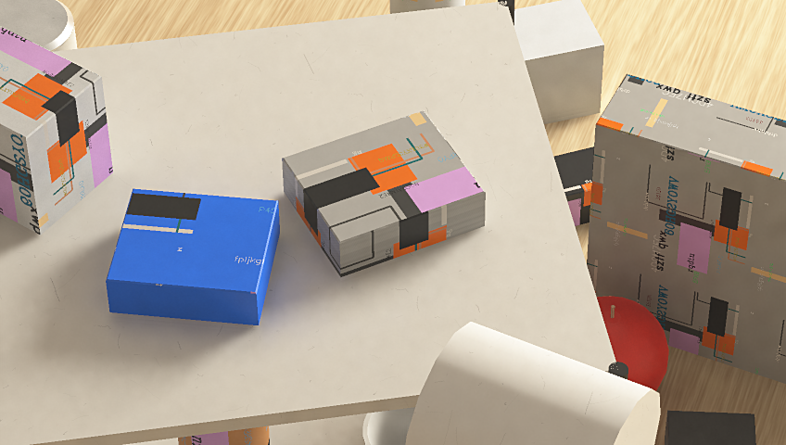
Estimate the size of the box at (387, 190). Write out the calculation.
Real size: about 9.5 cm
Edge pixels: (303, 220), (464, 163)
Size in pixels = sqrt((464 - 303)^2 + (220 - 163)^2) = 171 px
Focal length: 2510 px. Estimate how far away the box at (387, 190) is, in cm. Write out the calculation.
Depth = focal length * real size / size in pixels = 2510 * 9.5 / 171 = 139.4 cm
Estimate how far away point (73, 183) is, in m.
1.414
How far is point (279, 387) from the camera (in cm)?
132.6
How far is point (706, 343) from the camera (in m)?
1.758
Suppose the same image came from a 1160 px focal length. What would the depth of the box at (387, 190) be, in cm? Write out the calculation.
Depth = focal length * real size / size in pixels = 1160 * 9.5 / 171 = 64.4 cm
